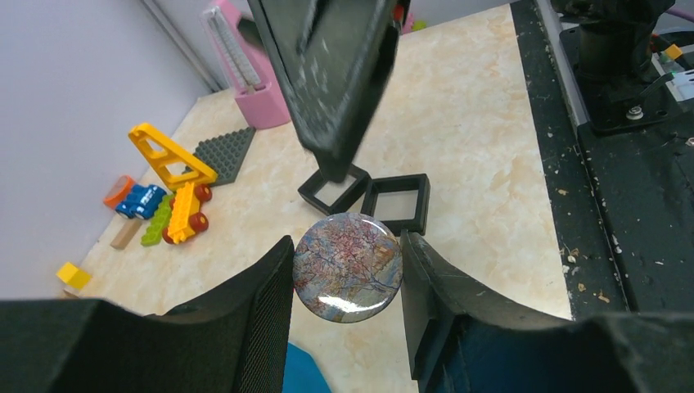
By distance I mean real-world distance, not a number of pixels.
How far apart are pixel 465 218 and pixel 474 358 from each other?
0.309 m

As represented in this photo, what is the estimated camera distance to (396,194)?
0.411 metres

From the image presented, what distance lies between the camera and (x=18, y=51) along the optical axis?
55.1 centimetres

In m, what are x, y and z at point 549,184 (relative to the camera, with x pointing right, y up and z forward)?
(0.202, 0.012, 0.361)

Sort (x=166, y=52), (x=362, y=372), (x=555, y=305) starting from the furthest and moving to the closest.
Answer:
(x=166, y=52), (x=362, y=372), (x=555, y=305)

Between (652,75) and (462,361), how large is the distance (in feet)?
1.430

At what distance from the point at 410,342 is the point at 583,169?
12.82 inches

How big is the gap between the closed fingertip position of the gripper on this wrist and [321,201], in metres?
0.307

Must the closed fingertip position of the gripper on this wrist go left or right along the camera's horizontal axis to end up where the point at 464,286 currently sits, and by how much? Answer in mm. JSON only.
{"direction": "right", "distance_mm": 28}

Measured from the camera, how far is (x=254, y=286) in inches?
3.51

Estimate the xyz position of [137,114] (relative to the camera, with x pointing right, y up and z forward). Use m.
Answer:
(-0.441, 0.169, 0.719)

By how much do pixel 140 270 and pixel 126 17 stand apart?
1.767 ft

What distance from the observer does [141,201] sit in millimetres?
583

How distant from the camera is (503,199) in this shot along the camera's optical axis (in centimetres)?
35.2

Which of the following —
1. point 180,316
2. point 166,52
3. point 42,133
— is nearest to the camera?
point 180,316

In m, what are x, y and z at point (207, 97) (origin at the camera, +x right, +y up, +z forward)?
(-0.350, 0.239, 0.847)

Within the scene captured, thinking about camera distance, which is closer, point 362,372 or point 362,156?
point 362,372

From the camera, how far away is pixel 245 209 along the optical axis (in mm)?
508

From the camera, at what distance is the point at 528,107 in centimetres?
41.7

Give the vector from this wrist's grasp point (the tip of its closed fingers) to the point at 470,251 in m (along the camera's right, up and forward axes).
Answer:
(0.110, -0.032, 0.181)

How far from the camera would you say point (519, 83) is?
44.9cm

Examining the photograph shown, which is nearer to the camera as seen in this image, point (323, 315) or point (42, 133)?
point (323, 315)

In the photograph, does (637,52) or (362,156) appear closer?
(637,52)

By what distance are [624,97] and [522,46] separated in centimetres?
20.4

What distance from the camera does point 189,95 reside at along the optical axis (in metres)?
0.843

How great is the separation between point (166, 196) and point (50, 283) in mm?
218

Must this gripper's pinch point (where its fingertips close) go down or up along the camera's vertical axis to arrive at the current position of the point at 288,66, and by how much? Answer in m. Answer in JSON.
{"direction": "up", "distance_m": 0.064}
